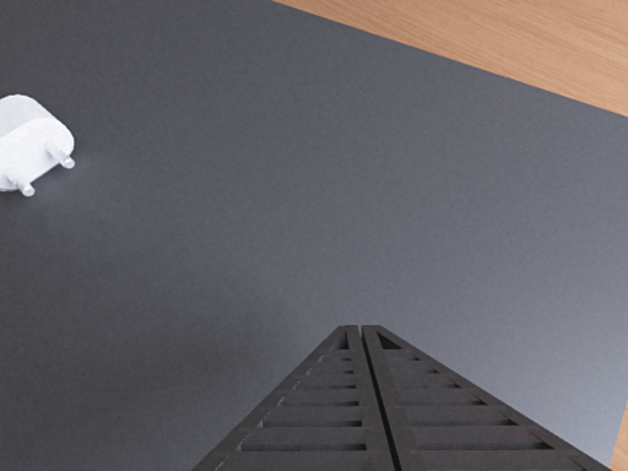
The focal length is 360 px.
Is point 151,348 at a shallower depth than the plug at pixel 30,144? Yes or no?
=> yes
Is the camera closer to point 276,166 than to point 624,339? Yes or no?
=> no
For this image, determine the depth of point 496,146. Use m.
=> Approximately 0.163 meters.
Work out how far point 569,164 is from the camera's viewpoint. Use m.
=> The depth is 0.155 meters.
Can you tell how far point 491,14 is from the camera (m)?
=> About 0.217 meters.
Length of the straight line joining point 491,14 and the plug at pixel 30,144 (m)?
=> It's about 0.253 meters.
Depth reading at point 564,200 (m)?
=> Depth: 0.147 meters.
